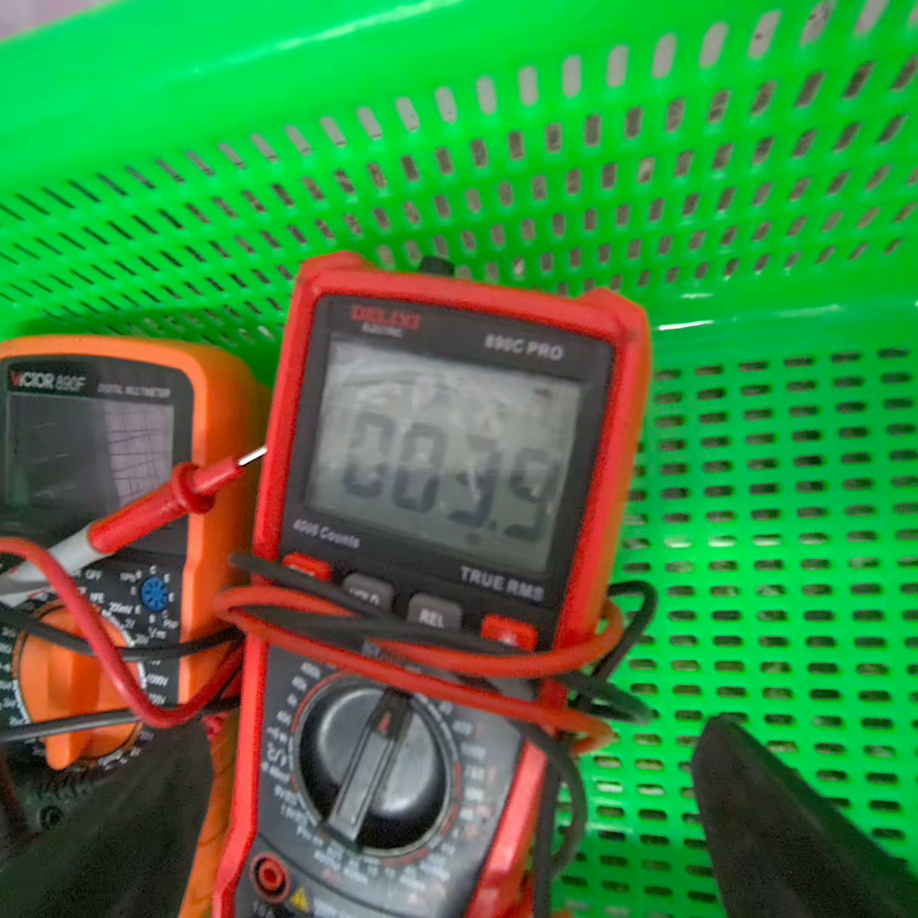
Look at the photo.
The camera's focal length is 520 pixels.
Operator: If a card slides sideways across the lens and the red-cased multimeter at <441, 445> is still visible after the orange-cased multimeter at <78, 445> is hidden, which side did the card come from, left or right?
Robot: left
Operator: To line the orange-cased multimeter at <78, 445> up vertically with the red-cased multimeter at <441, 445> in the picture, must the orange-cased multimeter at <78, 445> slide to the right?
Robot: yes
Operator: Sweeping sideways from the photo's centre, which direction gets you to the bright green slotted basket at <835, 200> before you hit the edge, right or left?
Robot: right
